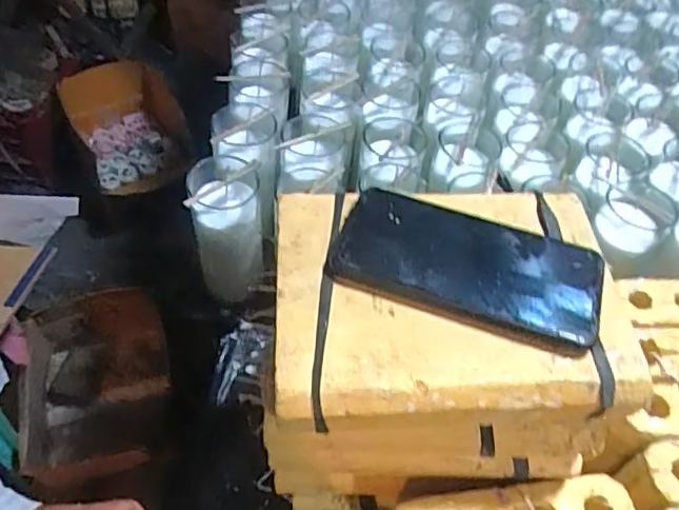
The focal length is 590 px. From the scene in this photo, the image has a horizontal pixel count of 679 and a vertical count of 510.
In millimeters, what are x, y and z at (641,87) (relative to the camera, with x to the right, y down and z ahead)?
(412, -227, 798)

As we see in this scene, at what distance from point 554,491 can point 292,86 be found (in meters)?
0.52

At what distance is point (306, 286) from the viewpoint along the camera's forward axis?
35.1cm

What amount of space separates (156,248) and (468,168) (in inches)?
45.12

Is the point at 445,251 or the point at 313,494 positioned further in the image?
the point at 313,494

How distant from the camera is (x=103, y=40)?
170.8 cm

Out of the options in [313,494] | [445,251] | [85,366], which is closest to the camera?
[445,251]

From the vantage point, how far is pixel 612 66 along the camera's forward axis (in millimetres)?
801

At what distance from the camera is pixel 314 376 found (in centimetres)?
31.5

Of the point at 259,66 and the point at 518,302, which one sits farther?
the point at 259,66

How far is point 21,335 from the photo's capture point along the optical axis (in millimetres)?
1174

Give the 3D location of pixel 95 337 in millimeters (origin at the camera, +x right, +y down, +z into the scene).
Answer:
(-560, 190, 1343)

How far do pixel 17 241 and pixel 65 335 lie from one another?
418 mm

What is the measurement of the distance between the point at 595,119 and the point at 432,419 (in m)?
0.58

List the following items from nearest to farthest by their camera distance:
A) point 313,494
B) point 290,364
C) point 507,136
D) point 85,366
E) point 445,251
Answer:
point 290,364 < point 445,251 < point 313,494 < point 507,136 < point 85,366

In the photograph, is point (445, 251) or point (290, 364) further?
point (445, 251)

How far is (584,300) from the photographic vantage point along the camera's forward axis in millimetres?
344

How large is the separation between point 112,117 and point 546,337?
5.100 ft

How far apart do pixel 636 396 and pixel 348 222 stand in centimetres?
19.7

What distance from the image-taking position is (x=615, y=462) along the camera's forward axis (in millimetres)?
456

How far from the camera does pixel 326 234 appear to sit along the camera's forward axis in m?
0.38

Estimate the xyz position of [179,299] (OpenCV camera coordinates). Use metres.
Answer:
(-0.450, 0.126, 1.645)

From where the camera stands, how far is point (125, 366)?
4.479ft
